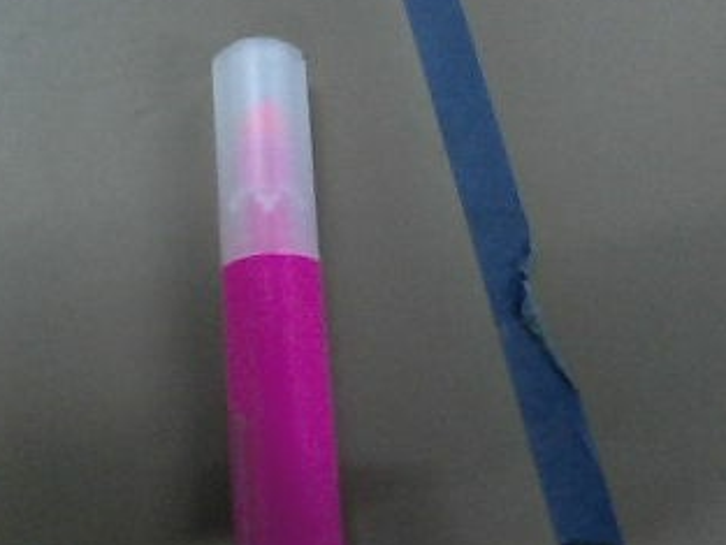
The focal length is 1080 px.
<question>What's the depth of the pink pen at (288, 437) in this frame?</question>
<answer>15.8cm</answer>
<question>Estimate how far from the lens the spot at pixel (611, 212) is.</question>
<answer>18.6cm</answer>
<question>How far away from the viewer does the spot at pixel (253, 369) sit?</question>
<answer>16.0cm</answer>
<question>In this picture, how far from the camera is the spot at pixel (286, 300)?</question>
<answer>16.2cm</answer>
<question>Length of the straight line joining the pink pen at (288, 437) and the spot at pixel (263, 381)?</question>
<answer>0.9cm</answer>
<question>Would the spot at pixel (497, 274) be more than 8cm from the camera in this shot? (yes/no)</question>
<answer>Yes</answer>
